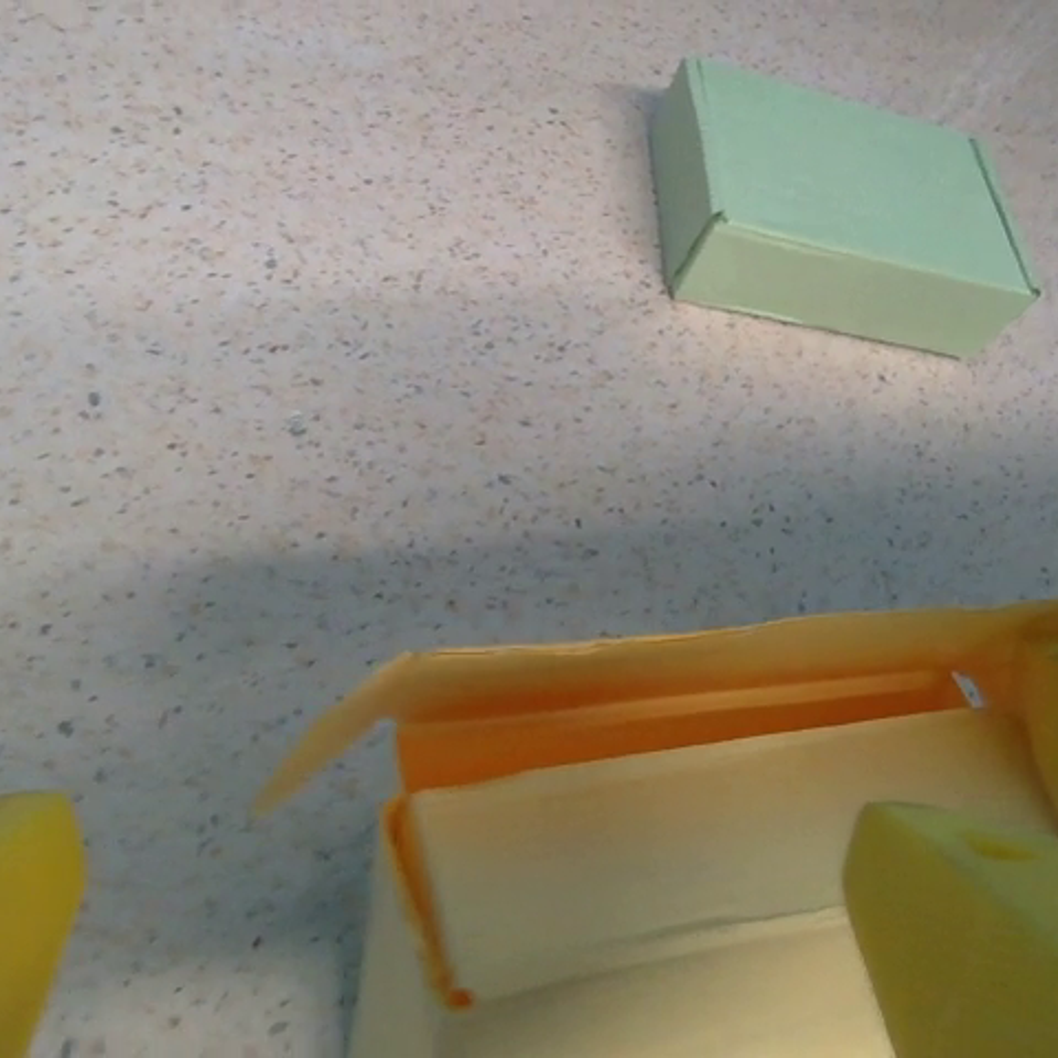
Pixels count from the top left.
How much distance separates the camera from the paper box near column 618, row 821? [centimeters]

14.5

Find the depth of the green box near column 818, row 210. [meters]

0.345

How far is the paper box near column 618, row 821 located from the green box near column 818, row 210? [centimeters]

29.4

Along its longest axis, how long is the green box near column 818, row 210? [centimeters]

16.3

